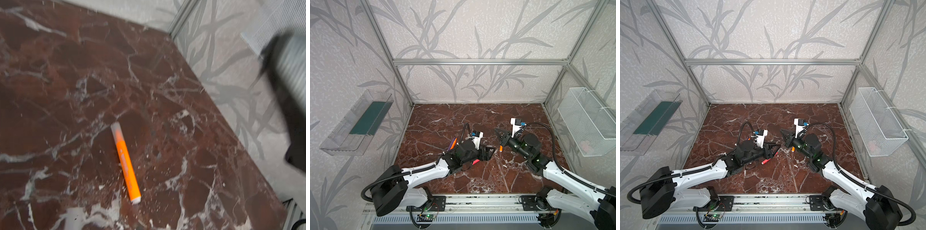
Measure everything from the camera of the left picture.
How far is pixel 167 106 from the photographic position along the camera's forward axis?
48.0 cm

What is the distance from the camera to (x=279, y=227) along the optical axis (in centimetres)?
41.6

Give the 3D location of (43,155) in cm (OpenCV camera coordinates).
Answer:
(-13.8, 5.2, 28.3)

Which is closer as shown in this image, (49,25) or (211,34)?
(49,25)

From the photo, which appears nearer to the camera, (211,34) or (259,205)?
(259,205)

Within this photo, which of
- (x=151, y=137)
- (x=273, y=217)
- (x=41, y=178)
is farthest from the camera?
(x=273, y=217)

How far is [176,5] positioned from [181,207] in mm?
657

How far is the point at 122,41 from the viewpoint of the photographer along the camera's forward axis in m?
0.545

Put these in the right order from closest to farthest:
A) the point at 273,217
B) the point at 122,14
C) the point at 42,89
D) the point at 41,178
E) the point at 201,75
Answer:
the point at 41,178
the point at 42,89
the point at 273,217
the point at 122,14
the point at 201,75

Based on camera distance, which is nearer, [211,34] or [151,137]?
[151,137]

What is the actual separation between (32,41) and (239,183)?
0.510 m

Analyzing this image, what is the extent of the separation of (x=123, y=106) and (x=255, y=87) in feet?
1.452

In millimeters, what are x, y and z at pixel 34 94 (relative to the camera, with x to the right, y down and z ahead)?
(-170, -26, 334)

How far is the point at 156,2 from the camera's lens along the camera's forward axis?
68.0 cm

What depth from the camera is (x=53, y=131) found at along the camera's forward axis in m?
0.311

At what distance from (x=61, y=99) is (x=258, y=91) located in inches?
21.53

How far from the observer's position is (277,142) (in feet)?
1.801

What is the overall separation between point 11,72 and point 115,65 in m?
0.189

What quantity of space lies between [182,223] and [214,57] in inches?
22.02

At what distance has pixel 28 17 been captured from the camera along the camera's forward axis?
427 millimetres

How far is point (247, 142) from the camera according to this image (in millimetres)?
625

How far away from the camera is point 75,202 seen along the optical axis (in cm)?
26.3

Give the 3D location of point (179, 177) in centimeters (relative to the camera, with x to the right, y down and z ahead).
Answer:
(5.4, 11.5, 36.4)
